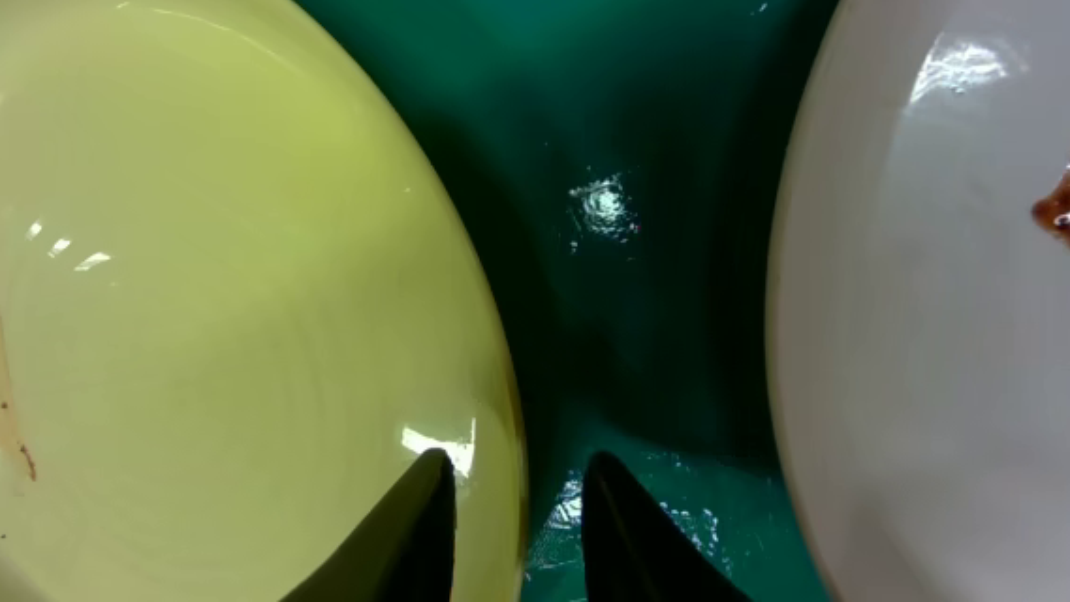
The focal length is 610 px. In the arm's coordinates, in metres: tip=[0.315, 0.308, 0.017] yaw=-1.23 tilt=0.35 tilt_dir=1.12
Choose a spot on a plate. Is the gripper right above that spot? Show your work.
Plate: at (164, 264)
Where the gripper would land: (541, 430)
Gap right in the picture ≈ -0.080 m
Gap up in the picture ≈ 0.027 m
Picture right, in the arm's axes = (cos(yaw), sin(yaw)) = (cos(-1.23), sin(-1.23)) = (0.334, -0.942)
Picture up, in the arm's axes = (-sin(yaw), cos(yaw)) = (0.942, 0.334)
Move = gap right × picture right + gap up × picture up = -0.080 × (0.334, -0.942) + 0.027 × (0.942, 0.334) = (-0.001, 0.084) m
Goal = tip + move = (0.315, 0.308) + (-0.001, 0.084) = (0.314, 0.392) m
Distance to move = √((-0.001)² + 0.084²) = 0.084 m
Lined up (within 0.02 m)? 0.084 ≥ 0.02, so no
